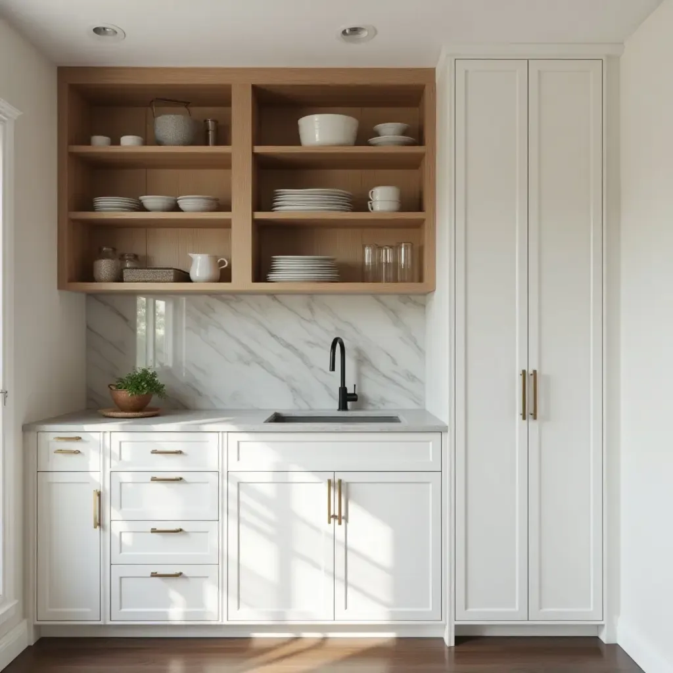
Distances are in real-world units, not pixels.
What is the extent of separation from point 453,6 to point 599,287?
4.05 feet

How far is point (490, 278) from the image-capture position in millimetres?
2836

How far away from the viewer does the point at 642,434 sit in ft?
8.65

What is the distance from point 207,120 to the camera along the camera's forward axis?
325cm

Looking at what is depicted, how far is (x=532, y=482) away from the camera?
2.82m

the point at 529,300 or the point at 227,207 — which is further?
the point at 227,207

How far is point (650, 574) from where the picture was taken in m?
2.57

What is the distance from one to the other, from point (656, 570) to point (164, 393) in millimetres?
2240

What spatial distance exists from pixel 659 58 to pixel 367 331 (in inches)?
67.2

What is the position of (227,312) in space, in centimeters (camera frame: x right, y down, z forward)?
(-54, -12, 347)

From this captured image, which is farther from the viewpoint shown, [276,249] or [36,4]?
[276,249]

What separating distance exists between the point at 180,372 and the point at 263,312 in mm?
511

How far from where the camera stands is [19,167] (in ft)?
9.06

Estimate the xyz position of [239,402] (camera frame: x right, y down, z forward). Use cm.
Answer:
(-48, 33, 346)

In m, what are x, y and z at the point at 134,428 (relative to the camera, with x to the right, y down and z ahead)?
(-0.83, 0.38, 2.84)

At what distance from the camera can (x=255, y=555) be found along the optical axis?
2854 mm

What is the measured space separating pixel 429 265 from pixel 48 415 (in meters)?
1.80

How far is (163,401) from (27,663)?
1.26m

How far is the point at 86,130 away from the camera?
11.0 ft

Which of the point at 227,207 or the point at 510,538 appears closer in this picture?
the point at 510,538

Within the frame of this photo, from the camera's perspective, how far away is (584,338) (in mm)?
2832
